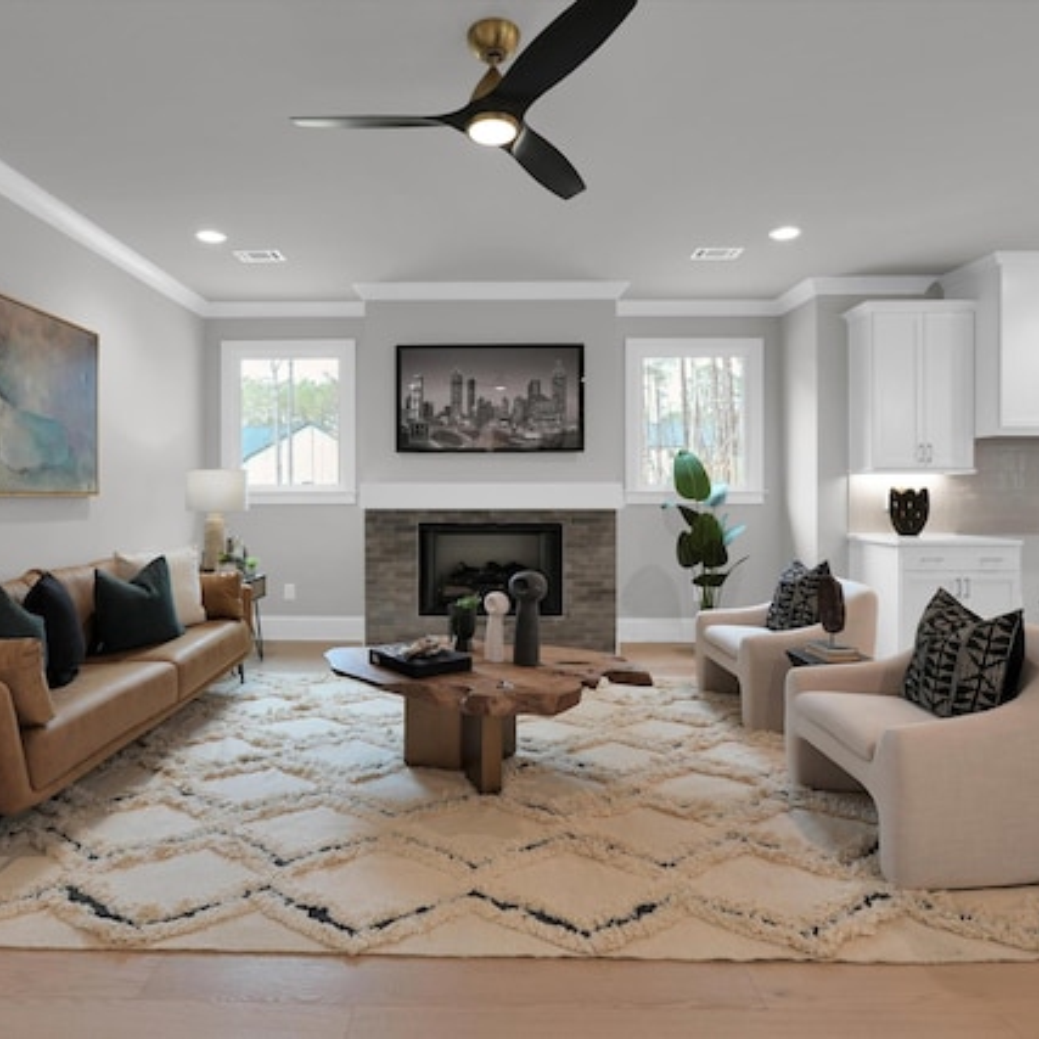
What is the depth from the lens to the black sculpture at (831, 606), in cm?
333.0
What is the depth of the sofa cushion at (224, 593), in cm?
467.2
